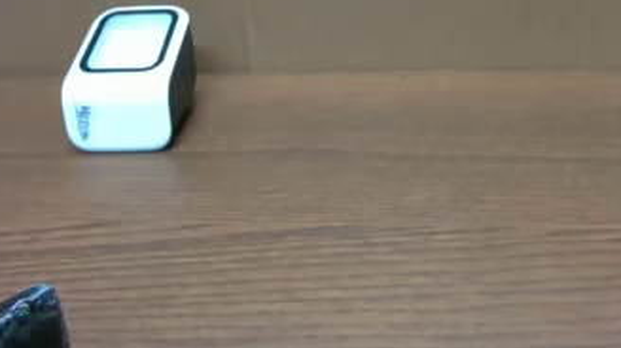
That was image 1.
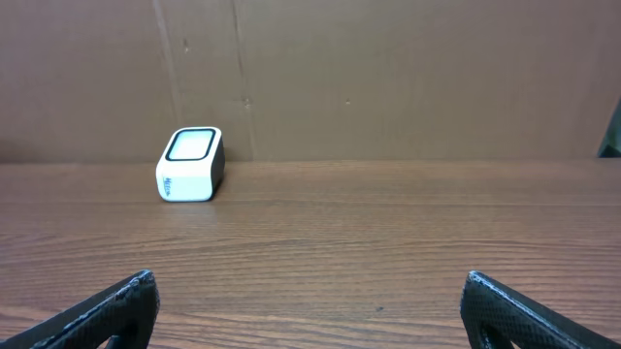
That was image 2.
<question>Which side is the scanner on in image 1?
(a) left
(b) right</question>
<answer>a</answer>
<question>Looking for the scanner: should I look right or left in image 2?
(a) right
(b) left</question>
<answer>b</answer>
